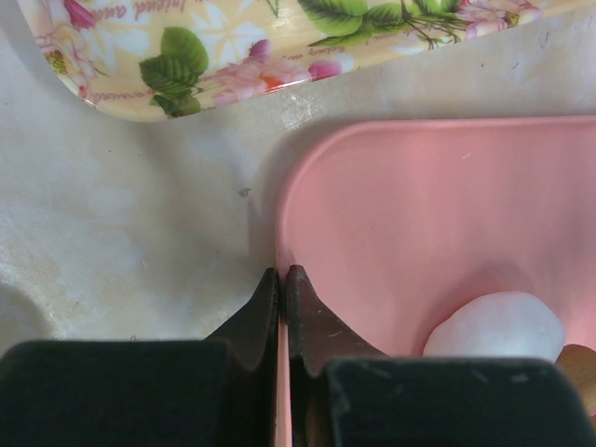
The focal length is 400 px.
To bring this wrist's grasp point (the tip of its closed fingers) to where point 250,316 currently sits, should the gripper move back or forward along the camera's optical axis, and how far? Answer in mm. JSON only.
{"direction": "back", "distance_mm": 53}

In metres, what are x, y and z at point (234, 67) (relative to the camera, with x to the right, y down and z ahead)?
(-0.020, -0.048, 0.122)

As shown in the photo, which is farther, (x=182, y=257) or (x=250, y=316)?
(x=182, y=257)

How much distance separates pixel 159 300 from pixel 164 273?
0.010 m

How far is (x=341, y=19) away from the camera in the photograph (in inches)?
5.23

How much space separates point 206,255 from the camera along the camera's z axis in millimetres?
140

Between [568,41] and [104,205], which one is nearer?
[104,205]

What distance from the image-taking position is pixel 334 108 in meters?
0.144

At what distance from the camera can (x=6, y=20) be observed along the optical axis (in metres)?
0.101

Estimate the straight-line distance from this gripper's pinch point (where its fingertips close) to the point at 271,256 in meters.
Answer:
0.009

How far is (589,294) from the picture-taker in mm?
235

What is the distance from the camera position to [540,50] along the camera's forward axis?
174 mm

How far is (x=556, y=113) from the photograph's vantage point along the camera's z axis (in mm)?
188

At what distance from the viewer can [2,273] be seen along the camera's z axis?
116 millimetres

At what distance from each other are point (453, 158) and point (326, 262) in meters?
0.069

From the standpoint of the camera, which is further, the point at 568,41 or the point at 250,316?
the point at 568,41

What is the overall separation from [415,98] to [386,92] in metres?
0.013

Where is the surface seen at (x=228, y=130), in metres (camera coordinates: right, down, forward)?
(-0.023, -0.030, 0.131)

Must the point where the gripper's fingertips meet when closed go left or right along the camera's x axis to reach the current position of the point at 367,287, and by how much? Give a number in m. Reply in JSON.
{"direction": "right", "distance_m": 0.033}

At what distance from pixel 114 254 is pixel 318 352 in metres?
0.083

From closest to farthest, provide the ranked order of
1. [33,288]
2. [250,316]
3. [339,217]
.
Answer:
[250,316]
[33,288]
[339,217]

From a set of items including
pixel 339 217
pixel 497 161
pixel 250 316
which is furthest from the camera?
pixel 497 161

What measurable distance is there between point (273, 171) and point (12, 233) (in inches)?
3.24

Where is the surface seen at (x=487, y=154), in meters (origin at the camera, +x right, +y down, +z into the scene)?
(0.081, -0.030, 0.175)

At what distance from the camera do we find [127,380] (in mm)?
32

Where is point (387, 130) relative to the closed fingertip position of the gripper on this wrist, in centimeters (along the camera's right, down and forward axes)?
(3.8, -5.4, 0.3)

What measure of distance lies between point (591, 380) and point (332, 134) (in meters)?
0.163
